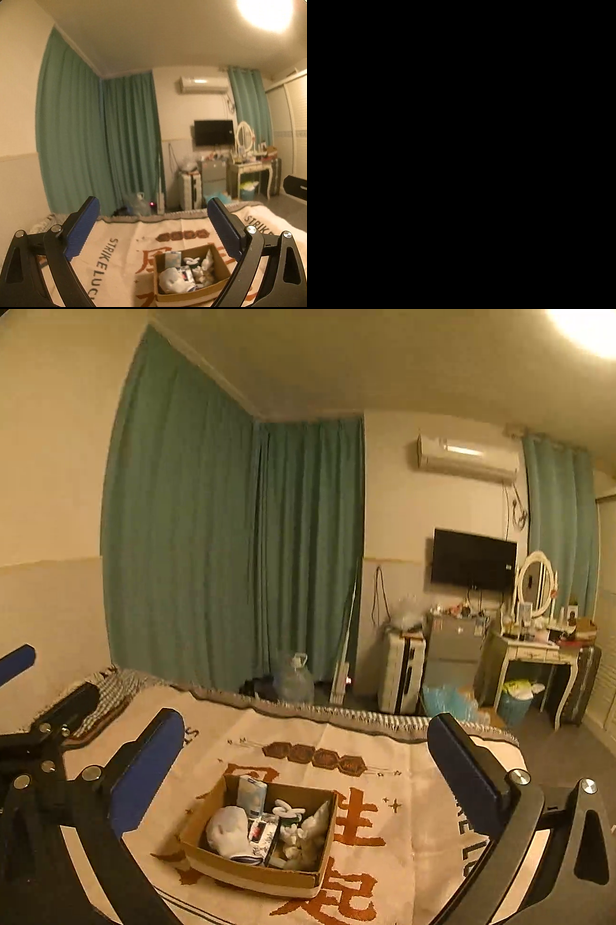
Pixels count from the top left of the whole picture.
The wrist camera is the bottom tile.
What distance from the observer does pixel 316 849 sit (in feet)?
1.298

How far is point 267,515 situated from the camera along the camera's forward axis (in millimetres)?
2417

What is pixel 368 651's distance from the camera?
7.805 ft

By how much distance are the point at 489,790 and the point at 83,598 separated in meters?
1.214

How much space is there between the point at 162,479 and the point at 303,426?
1.544 metres

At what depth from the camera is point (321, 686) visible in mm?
2484

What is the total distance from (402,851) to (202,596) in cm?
173.9

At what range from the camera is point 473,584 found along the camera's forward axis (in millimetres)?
2030

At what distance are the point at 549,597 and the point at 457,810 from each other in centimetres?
227.9

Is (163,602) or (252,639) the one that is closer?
(163,602)

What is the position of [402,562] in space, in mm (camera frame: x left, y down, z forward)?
(-750, -428, 2204)

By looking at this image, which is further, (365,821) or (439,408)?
(439,408)

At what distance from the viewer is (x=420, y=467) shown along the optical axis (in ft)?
6.619

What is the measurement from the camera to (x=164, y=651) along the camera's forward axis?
145.3 centimetres

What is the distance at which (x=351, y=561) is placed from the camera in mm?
2359

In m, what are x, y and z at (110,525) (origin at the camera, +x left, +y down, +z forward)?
(0.839, -0.398, 0.997)

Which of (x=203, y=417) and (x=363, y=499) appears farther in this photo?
(x=363, y=499)
